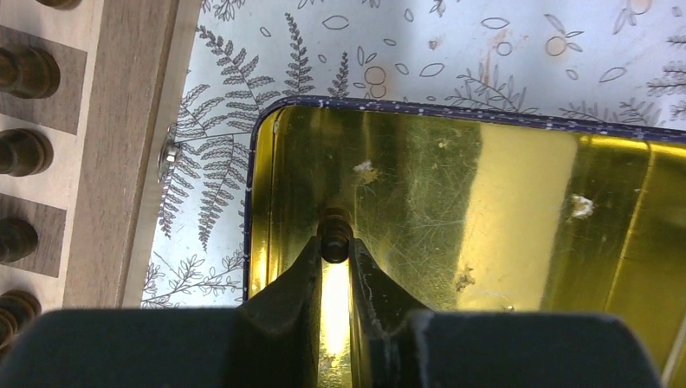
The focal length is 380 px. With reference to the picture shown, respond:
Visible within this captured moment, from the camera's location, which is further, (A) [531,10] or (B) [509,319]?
(A) [531,10]

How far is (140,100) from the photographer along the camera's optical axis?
13.7 cm

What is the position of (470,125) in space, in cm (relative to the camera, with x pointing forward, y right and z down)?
(15.9, 5.4, -2.9)

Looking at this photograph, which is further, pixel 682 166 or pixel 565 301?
pixel 565 301

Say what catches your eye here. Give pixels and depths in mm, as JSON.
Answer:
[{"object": "tin", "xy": [522, 205], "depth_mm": 168}]

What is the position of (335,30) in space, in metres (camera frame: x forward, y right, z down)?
(0.157, -0.003, -0.068)

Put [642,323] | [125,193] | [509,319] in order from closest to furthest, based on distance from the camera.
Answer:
[509,319] → [125,193] → [642,323]

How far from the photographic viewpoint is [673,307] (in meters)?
0.158

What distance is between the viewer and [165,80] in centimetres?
14.0

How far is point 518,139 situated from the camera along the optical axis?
0.528 ft

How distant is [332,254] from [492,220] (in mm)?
81

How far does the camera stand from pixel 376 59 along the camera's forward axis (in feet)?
0.526

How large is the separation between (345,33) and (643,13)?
12.7cm

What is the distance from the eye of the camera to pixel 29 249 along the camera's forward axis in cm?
14.5

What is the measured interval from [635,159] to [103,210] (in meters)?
0.224

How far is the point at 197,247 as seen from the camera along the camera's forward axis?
17.7 cm

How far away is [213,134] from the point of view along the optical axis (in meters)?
0.165

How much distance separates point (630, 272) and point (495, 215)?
0.231 feet
